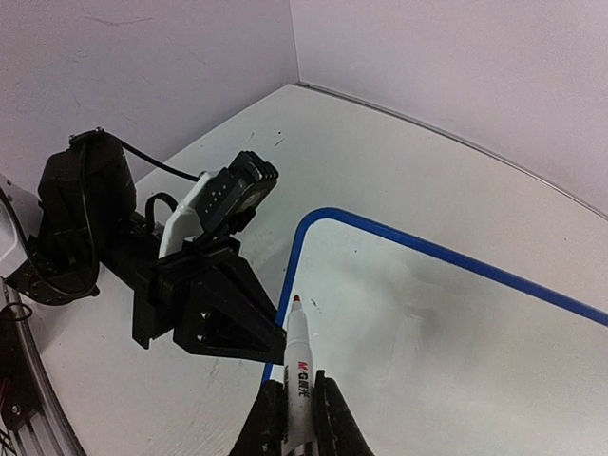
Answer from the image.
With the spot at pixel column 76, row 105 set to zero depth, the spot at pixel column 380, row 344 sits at -0.241 m.
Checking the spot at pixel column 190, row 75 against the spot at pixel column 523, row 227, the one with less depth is the spot at pixel column 523, row 227.
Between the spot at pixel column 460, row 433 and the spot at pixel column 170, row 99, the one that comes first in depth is the spot at pixel column 460, row 433.
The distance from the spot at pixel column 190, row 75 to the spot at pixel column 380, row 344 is 0.576 m.
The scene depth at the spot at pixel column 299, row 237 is 0.179 m.
